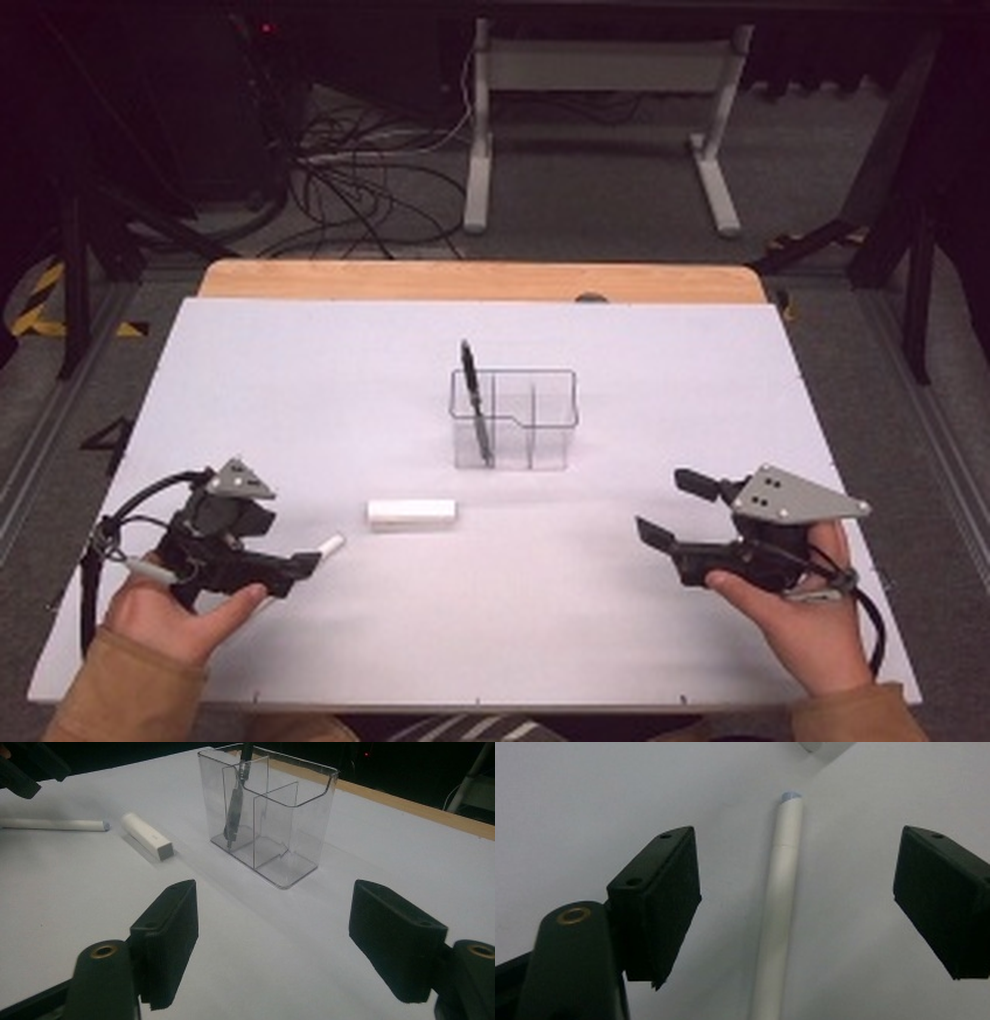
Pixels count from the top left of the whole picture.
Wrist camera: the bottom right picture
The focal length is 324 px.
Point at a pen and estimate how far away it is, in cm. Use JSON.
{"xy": [778, 930], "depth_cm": 14.8}
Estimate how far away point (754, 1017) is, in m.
0.142
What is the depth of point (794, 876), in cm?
15.5
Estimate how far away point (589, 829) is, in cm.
16.2
